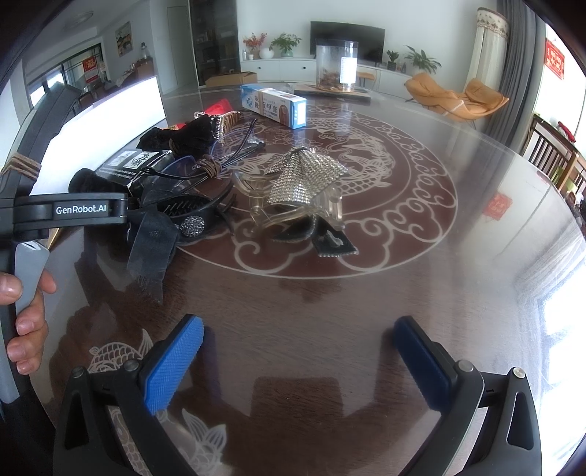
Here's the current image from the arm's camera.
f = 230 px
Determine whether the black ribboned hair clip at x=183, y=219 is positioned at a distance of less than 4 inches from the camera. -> no
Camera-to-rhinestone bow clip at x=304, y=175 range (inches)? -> 4.3 inches
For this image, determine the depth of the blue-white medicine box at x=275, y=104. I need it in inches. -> 10.0 inches
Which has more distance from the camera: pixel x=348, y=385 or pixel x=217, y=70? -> pixel x=217, y=70
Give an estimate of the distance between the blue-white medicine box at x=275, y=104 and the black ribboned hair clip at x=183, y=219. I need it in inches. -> 8.5 inches
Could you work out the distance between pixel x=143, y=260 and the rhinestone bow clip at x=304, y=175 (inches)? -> 4.3 inches
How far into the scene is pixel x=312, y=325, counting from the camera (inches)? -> 4.6 inches
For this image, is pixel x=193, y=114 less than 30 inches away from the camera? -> yes
